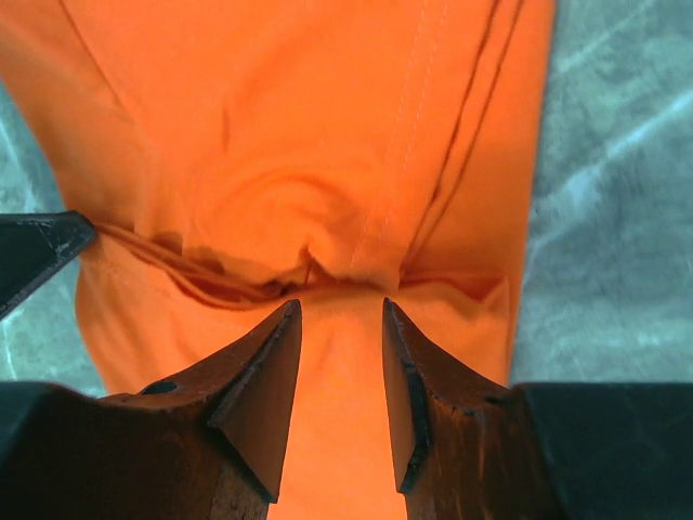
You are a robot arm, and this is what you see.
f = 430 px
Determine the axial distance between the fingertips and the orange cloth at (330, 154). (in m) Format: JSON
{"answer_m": 0.047}
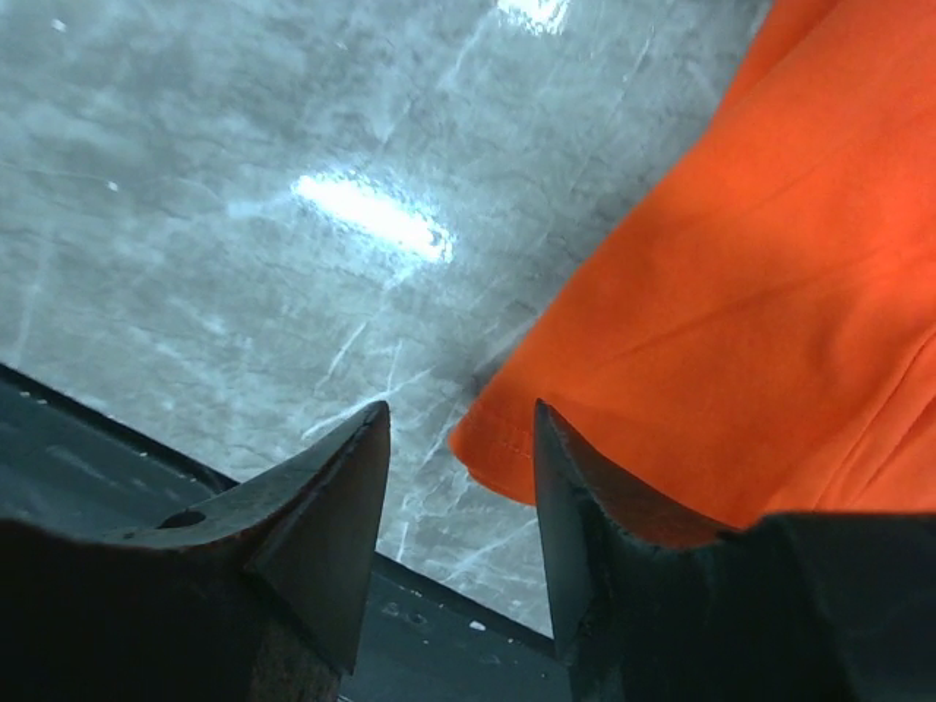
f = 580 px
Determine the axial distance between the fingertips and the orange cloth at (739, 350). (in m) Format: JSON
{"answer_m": 0.020}
